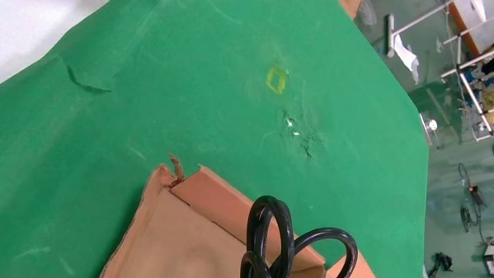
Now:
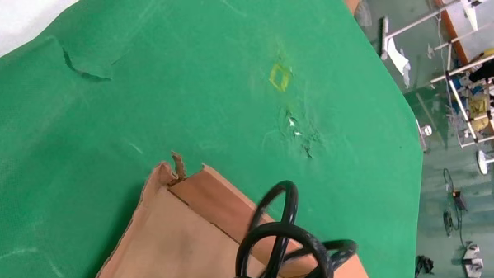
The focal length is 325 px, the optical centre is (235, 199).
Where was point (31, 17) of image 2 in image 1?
[39, 39]
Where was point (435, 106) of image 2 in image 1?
[447, 100]
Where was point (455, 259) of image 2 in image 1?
[475, 255]
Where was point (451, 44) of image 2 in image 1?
[460, 36]
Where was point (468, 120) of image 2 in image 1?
[482, 113]
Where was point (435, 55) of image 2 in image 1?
[444, 49]
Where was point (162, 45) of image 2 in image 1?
[160, 56]
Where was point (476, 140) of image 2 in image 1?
[491, 133]
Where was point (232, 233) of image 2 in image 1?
[233, 232]
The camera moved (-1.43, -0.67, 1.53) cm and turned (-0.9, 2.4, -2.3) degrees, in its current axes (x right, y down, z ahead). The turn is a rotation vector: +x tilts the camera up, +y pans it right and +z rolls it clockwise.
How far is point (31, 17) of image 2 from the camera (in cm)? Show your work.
Same point in image 1: (39, 39)
Lens distortion: small
Corrected for the turn = (39, 39) rotated by (0.9, -2.4, 2.3) degrees = (25, 20)
Shift in x = 25 − 31 = -6 px, too small to triangulate
Depth by eye ≈ 24.5 cm
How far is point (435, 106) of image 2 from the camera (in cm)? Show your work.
Same point in image 1: (447, 100)
Lens distortion: small
Corrected for the turn = (447, 100) rotated by (0.9, -2.4, 2.3) degrees = (433, 105)
Shift in x = 433 − 435 = -2 px, too small to triangulate
Depth by eye ≈ 375.1 cm
